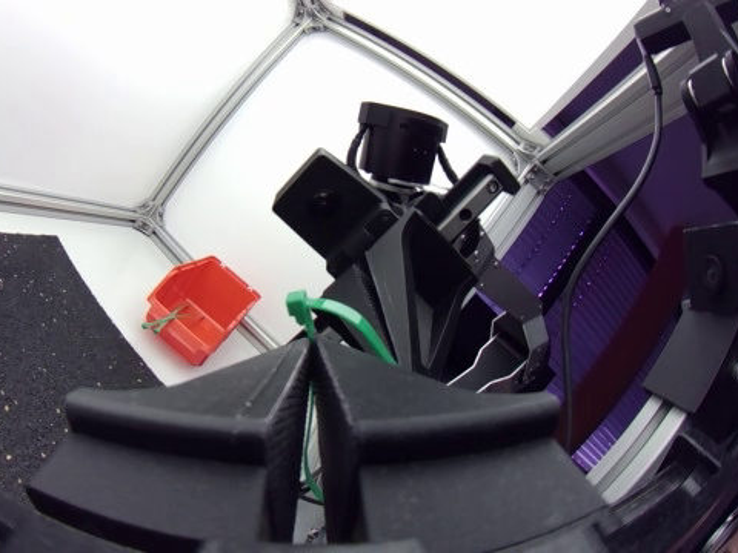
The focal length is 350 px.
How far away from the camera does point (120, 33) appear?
386mm

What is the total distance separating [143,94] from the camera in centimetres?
54.8

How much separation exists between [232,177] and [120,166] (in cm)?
29.2

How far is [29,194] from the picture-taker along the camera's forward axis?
40.9cm

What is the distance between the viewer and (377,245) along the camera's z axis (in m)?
0.16

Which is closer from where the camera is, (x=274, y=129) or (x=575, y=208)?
(x=274, y=129)

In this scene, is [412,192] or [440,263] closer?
[440,263]

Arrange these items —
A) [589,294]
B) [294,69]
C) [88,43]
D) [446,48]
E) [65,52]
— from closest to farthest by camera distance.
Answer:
1. [65,52]
2. [88,43]
3. [446,48]
4. [294,69]
5. [589,294]

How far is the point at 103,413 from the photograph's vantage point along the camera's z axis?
34 mm

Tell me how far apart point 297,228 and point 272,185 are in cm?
67.9

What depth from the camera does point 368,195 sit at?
184 mm

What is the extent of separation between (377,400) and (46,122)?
71.4 centimetres

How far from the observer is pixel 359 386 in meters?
0.06

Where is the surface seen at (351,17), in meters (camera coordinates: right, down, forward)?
(-0.019, -0.693, 0.752)

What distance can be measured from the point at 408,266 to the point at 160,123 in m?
0.80

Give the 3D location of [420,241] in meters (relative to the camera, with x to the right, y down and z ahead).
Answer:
(0.024, -0.015, 0.157)

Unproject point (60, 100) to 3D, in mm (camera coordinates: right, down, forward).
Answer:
(-533, -309, 374)

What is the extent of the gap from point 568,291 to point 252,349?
0.72 m

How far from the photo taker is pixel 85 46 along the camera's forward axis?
0.34 meters

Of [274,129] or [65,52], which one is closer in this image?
[65,52]

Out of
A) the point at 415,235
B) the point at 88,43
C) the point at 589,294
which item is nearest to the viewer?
the point at 415,235

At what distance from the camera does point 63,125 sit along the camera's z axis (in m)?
0.42

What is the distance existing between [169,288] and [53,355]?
26.9 cm
